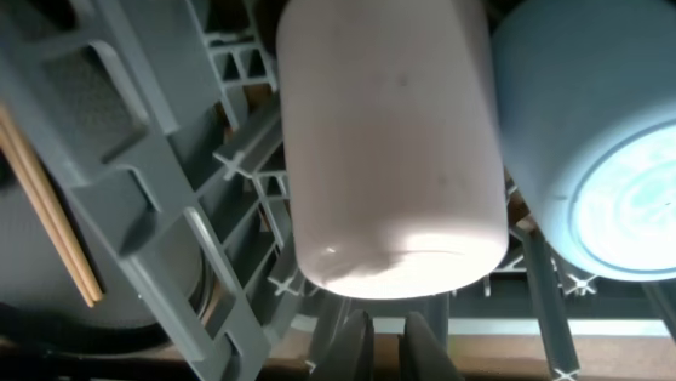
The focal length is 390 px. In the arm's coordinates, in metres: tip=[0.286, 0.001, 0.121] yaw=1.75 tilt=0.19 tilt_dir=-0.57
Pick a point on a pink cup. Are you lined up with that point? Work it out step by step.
Pink cup: pixel (388, 128)
Spot straight below the gripper: (390, 289)
Error right in the image: about -0.004 m
Error up in the image: about 0.039 m
Image right, in the arm's axes = (cos(yaw), sin(yaw)) = (cos(1.75), sin(1.75)) = (-0.178, 0.984)
Image up, in the arm's axes = (-sin(yaw), cos(yaw)) = (-0.984, -0.178)
Move = error right * image right + error up * image up = -0.004 * (-0.178, 0.984) + 0.039 * (-0.984, -0.178) = (-0.038, -0.011) m
Goal = tip + move = (0.286, 0.001) + (-0.038, -0.011) = (0.248, -0.010) m
Distance to move = sqrt((-0.038)^2 + (-0.011)^2) = 0.040 m
Lined up (within 0.02 m)? 0.040 >= 0.02, so no
